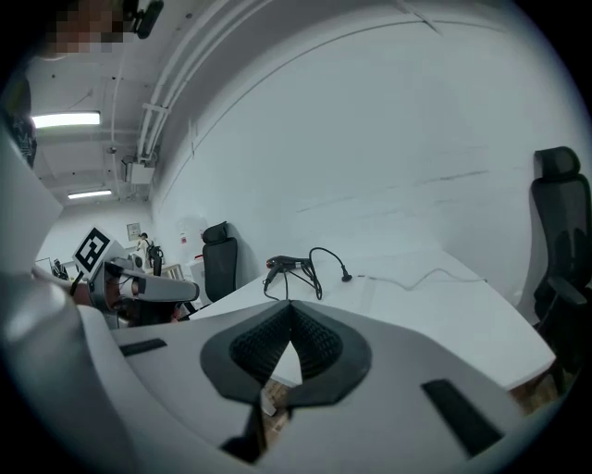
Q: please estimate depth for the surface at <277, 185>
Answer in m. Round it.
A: 0.84
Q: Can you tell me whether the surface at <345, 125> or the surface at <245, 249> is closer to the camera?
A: surface at <345, 125>
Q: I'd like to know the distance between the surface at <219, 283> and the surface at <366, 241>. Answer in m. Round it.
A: 1.12
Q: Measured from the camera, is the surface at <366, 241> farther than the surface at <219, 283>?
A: no
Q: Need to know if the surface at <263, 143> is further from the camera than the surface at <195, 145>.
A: no
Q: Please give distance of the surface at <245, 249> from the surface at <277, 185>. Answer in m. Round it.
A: 0.57
